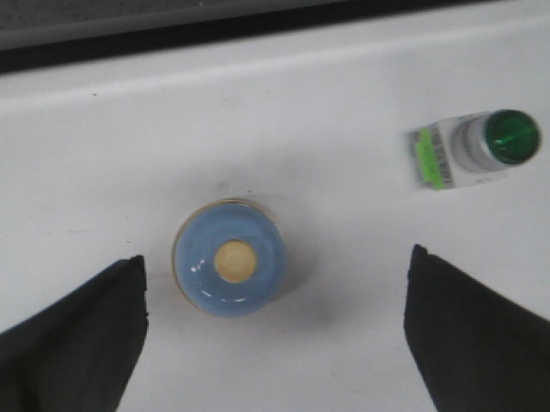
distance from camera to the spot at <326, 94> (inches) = 10.4
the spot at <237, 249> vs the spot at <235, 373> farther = spot at <235, 373>
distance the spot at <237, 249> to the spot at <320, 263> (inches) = 2.6
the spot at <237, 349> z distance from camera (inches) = 9.4
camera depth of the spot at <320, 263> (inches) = 9.9
